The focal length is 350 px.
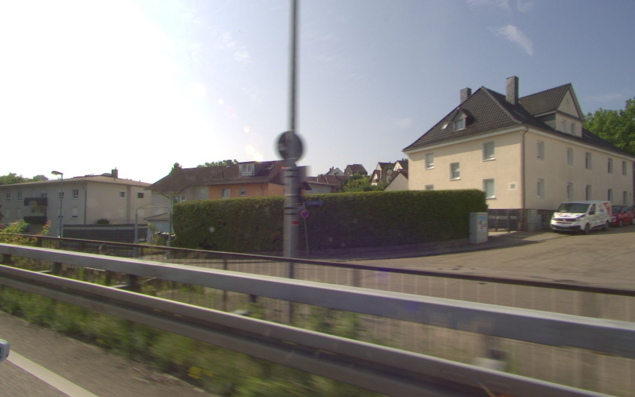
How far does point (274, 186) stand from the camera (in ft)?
129

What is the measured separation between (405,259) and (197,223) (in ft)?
41.5

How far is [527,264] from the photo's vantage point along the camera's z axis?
39.2ft

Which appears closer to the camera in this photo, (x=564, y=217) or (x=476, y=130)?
(x=564, y=217)

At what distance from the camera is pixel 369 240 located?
18.4 meters

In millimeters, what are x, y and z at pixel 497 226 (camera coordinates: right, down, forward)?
(11558, 1754, 22351)

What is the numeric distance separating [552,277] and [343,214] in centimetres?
1044

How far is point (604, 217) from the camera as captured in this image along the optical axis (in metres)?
22.6

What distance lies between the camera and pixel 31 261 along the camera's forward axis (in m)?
6.41

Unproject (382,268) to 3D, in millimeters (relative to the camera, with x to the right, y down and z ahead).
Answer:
(2518, 2618, 13583)

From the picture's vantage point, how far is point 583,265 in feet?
37.1

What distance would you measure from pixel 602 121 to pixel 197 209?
52.0 metres

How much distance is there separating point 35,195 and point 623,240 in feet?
231

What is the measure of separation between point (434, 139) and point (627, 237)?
1542 centimetres

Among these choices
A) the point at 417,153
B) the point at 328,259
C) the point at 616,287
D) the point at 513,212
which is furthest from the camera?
the point at 417,153

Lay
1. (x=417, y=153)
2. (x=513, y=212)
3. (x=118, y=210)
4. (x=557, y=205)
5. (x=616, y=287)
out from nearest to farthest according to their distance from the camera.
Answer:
1. (x=616, y=287)
2. (x=513, y=212)
3. (x=557, y=205)
4. (x=417, y=153)
5. (x=118, y=210)

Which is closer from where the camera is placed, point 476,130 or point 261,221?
point 261,221

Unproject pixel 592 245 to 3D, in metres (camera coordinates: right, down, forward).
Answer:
(12.64, 2.09, 16.00)

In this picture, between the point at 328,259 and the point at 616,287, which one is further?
the point at 328,259

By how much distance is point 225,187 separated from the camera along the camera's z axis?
1612 inches

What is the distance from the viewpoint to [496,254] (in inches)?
584

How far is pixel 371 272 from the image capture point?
499 inches

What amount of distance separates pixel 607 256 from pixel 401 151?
70.1 ft
